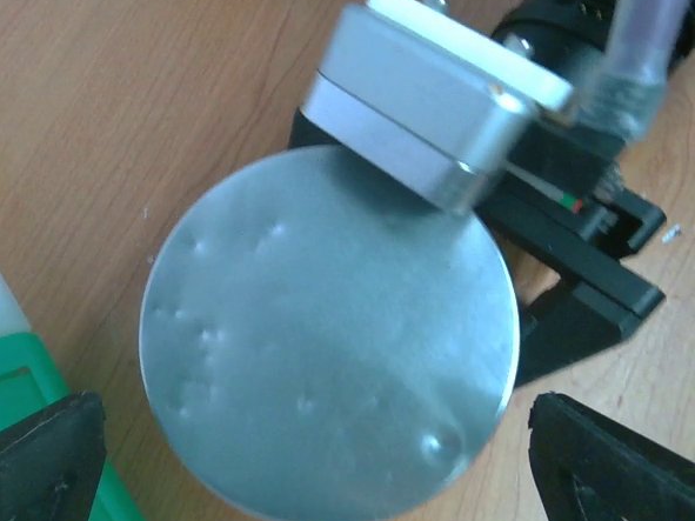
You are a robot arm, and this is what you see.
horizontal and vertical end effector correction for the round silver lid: right by 0.003 metres, then up by 0.018 metres
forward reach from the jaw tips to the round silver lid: 0.013 metres
